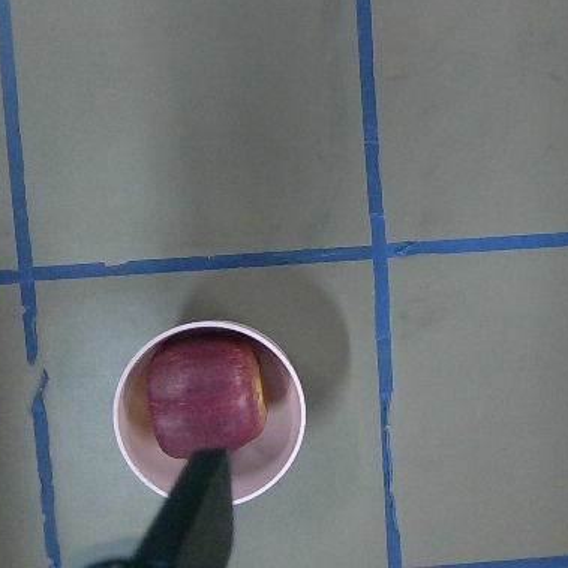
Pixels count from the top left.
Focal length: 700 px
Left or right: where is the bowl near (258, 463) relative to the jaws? Left
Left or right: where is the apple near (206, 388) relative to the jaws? Left
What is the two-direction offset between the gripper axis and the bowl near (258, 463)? Left by 101 millimeters; down by 145 millimeters
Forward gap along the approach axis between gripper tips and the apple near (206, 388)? 275 millimeters
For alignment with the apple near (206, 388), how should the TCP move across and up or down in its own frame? Left by 130 millimeters; down by 85 millimeters
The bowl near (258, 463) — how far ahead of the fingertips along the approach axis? 294 millimeters
